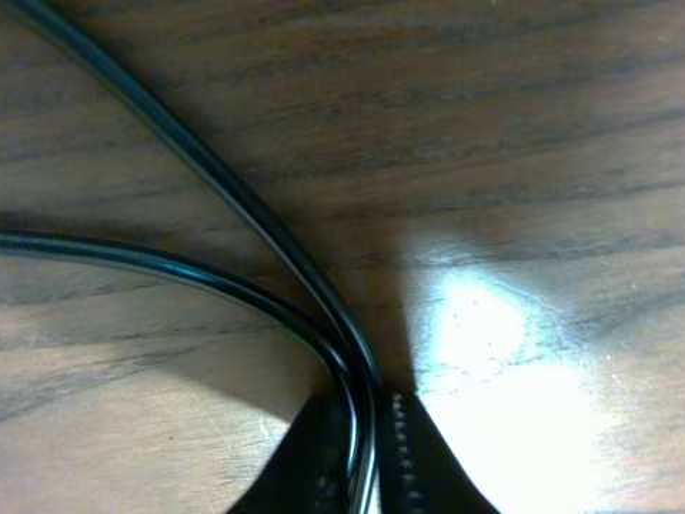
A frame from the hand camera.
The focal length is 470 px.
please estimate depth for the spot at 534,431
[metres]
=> 0.094
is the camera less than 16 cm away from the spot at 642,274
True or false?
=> True.
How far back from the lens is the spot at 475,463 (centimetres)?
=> 9.9
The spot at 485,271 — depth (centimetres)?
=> 7.8
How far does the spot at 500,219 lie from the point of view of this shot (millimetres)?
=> 74
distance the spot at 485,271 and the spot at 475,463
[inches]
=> 1.9
